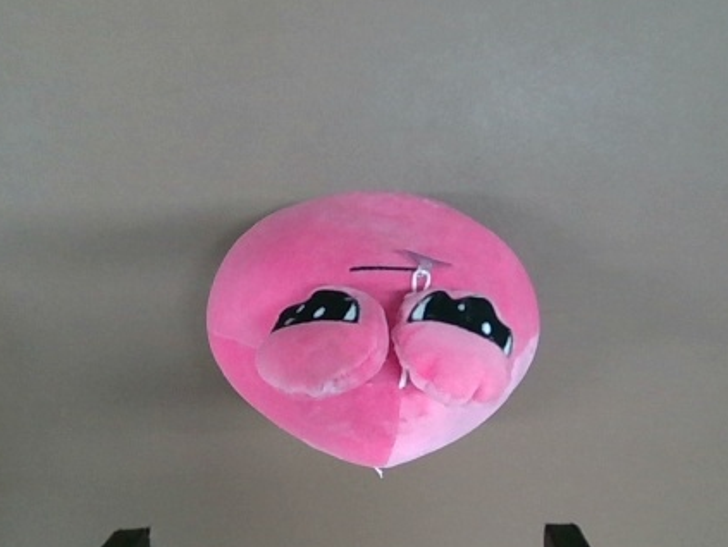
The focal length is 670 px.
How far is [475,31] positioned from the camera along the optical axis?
16.79 inches

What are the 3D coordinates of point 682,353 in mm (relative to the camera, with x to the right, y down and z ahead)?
(225, 56, 457)

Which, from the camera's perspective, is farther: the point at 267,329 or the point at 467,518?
the point at 467,518

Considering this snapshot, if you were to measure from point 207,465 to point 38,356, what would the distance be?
142 millimetres

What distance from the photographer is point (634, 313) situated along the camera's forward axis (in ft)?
1.489

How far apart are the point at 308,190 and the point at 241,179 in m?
0.045

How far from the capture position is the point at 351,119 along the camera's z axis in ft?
1.443

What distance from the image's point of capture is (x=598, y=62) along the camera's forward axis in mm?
426

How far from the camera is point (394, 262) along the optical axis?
0.326 meters

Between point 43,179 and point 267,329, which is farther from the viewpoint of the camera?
point 43,179

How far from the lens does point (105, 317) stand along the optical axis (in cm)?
47.1

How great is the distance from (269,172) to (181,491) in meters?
0.243

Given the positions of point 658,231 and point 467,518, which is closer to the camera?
point 658,231

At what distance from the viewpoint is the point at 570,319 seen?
45.6 cm

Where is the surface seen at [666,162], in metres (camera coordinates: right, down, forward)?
(0.201, -0.074, 0.435)

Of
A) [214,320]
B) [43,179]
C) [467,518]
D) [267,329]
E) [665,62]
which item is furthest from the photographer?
[467,518]

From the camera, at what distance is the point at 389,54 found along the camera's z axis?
1.416ft

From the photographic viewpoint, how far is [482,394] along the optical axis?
27.7cm

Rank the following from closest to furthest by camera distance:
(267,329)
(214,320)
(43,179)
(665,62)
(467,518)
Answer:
(267,329), (214,320), (665,62), (43,179), (467,518)

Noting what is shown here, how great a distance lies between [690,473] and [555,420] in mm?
111

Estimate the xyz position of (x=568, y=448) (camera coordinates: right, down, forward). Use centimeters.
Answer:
(14.9, 12.7, 47.3)

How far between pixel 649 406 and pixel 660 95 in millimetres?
215

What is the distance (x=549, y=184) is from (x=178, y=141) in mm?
248
